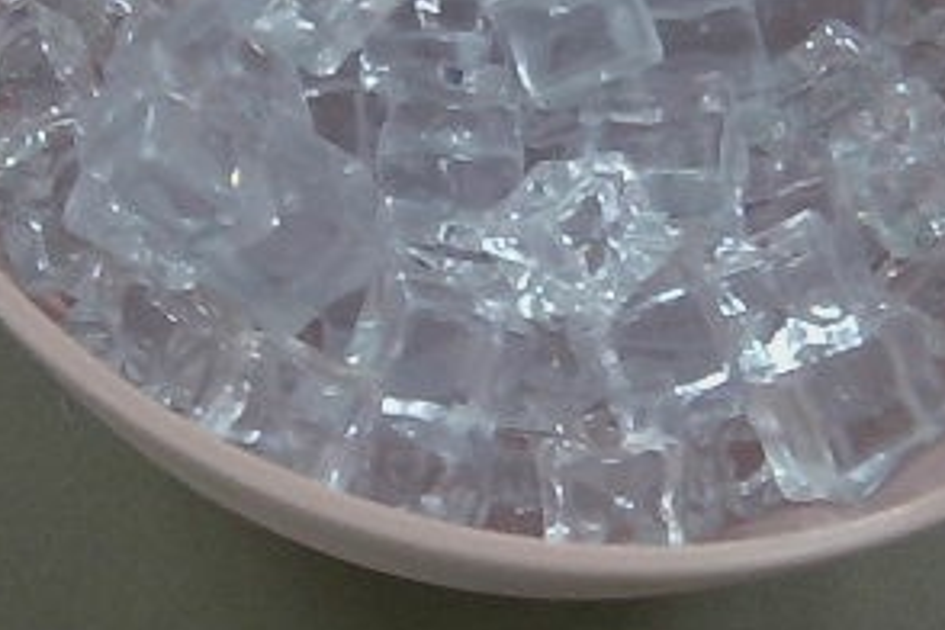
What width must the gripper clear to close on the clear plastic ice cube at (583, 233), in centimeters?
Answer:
2.7 cm
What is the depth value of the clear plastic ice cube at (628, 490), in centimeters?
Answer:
21.2 cm
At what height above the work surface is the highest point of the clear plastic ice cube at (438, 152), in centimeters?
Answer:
6.4 cm
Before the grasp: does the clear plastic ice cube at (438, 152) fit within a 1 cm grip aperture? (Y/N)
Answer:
N
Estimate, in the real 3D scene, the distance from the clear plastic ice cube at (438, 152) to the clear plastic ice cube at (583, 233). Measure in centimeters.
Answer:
2.6 cm
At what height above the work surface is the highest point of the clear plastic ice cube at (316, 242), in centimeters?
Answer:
6.7 cm
